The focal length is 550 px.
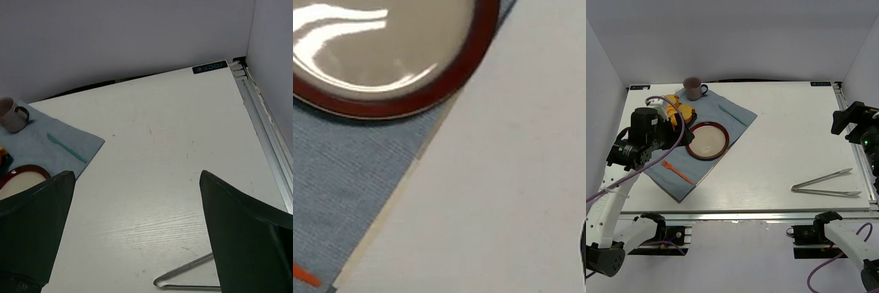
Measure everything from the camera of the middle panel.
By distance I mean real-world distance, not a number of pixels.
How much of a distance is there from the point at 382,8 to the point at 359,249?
0.174 meters

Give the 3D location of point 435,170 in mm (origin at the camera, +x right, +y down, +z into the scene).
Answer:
(-3, 18, 423)

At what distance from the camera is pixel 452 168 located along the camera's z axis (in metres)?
0.428

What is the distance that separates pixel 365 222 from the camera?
398mm

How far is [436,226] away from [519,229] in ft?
0.237

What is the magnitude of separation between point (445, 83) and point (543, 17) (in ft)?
0.375

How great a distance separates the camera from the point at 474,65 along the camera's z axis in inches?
16.45

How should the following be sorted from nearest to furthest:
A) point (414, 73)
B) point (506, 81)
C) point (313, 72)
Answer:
point (313, 72) < point (414, 73) < point (506, 81)

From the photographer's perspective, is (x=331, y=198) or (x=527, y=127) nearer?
(x=331, y=198)

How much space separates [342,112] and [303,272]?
11.4 centimetres

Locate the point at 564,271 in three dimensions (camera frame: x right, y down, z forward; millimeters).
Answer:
(106, 106, 461)

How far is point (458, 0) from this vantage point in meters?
0.423

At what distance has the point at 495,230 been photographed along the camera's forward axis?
17.31 inches

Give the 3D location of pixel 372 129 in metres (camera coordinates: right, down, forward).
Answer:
(-0.048, -0.012, 0.399)

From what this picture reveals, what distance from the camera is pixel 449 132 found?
429 millimetres

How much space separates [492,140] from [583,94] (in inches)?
3.79

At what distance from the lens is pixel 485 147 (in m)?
0.439

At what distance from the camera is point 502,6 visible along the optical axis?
438mm

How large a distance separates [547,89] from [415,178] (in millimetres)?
137

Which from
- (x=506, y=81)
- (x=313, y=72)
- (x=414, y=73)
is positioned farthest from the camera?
(x=506, y=81)

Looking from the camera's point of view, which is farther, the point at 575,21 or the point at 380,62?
the point at 575,21

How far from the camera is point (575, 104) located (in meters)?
0.470

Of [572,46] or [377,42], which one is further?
[572,46]
